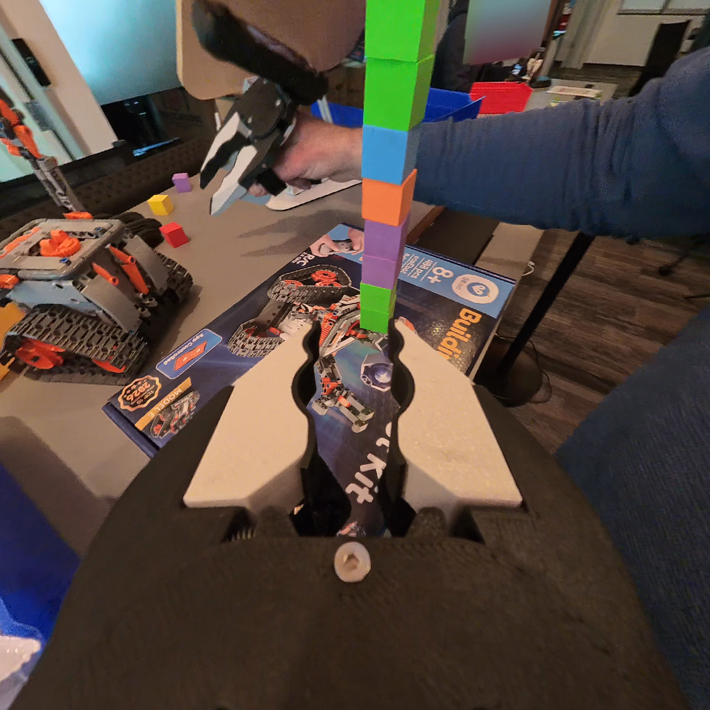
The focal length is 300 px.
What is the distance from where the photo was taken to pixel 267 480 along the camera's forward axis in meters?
0.066

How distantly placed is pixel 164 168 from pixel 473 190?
0.621 metres

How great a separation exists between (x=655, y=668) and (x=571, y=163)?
0.382 metres

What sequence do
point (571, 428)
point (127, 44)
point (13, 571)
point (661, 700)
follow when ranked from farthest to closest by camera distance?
point (127, 44), point (571, 428), point (13, 571), point (661, 700)

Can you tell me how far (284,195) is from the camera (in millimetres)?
562

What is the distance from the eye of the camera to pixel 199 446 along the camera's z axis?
7.3 centimetres

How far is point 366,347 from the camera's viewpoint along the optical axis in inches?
10.06

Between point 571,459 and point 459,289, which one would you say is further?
point 459,289

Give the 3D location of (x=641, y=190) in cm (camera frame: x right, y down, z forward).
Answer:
(26.1, -15.0, 27.2)

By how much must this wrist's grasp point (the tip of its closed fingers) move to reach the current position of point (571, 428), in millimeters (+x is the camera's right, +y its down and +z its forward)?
(1011, 357, 1242)

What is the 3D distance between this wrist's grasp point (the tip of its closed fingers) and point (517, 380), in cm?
155.5

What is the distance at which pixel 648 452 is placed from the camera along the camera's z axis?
0.604 ft

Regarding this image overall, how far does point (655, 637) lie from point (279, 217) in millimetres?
597

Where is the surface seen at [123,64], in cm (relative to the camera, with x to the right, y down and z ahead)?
(-127.8, -160.2, 164.3)

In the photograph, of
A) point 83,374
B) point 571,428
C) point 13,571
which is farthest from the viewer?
point 571,428

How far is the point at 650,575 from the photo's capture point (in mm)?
157

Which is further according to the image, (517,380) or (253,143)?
(517,380)

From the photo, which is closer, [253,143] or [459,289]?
[459,289]

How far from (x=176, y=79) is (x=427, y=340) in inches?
102.14

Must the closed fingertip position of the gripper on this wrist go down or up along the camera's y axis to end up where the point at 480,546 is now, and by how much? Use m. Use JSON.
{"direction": "down", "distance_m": 0.048}

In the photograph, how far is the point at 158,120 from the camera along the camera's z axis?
3.072 meters

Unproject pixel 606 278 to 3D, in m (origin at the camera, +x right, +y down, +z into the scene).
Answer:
(1.744, -0.530, 2.067)

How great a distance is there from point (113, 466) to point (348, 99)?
4.171 metres

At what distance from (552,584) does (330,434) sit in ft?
0.548

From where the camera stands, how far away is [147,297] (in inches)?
12.83

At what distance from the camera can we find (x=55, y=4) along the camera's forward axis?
1.384 metres

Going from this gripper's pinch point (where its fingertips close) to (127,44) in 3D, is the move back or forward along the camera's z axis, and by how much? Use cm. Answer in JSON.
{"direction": "forward", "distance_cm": 146.8}
